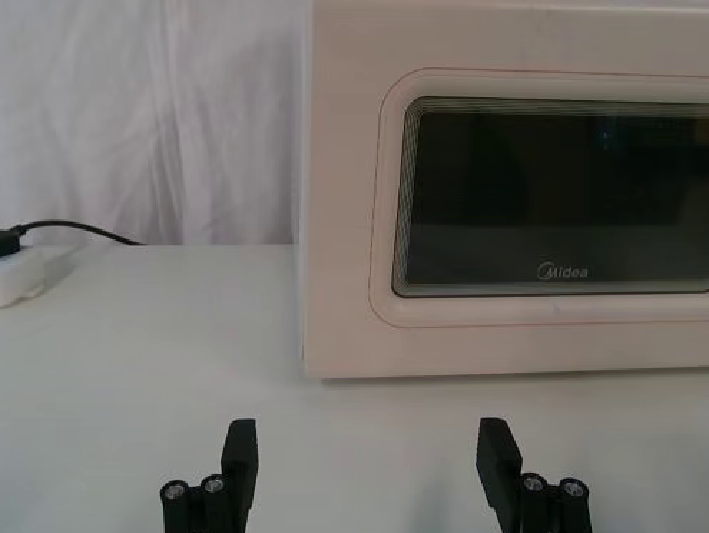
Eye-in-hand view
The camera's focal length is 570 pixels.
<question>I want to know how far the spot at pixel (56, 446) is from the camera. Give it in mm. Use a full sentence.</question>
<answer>The spot at pixel (56, 446) lies at roughly 331 mm from the camera.</answer>
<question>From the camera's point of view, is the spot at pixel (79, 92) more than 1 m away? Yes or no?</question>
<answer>No</answer>
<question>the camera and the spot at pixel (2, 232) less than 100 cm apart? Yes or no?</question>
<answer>Yes</answer>
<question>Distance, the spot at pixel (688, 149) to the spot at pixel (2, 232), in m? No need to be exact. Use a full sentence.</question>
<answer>The segment joining the spot at pixel (688, 149) and the spot at pixel (2, 232) has a length of 0.56 m.</answer>
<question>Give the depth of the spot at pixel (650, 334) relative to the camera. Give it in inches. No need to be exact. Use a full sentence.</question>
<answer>Relative to the camera, the spot at pixel (650, 334) sits at a depth of 16 in.</answer>
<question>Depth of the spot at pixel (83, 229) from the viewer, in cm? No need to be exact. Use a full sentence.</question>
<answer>Along the camera's viewing axis, the spot at pixel (83, 229) is 65 cm out.</answer>
